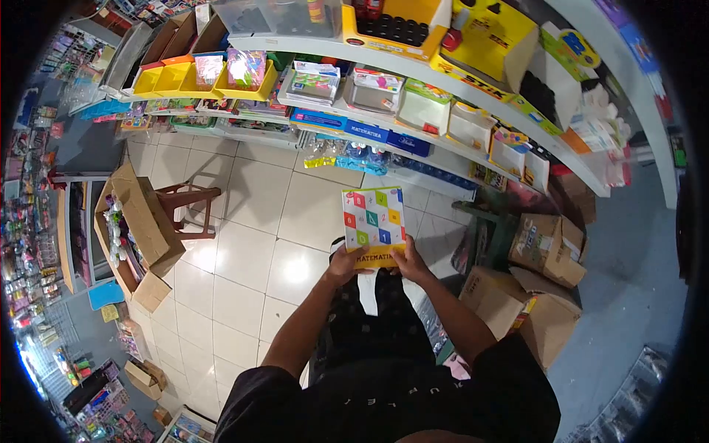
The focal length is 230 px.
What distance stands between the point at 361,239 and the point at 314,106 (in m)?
0.39

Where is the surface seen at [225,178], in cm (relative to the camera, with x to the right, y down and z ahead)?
(-77.5, -29.6, 127.9)

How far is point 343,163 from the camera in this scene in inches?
40.81

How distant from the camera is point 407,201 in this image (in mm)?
1291

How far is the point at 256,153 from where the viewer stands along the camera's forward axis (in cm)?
125.5

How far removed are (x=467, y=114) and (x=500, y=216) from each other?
20.73 inches

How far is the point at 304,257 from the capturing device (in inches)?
97.74

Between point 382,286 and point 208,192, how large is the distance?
1.10 meters

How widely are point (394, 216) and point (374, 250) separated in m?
0.10

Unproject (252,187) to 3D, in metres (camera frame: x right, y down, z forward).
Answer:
(-0.578, -0.234, 1.289)

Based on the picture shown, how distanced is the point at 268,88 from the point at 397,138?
1.607ft

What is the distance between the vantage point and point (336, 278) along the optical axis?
0.53 meters

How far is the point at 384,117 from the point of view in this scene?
0.56 meters

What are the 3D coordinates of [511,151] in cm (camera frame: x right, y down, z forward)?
(50.6, -22.7, 54.2)

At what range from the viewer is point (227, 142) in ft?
4.09

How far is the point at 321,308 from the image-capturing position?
0.49m

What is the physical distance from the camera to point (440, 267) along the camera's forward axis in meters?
1.35

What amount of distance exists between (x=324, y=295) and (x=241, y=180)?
1.07 meters
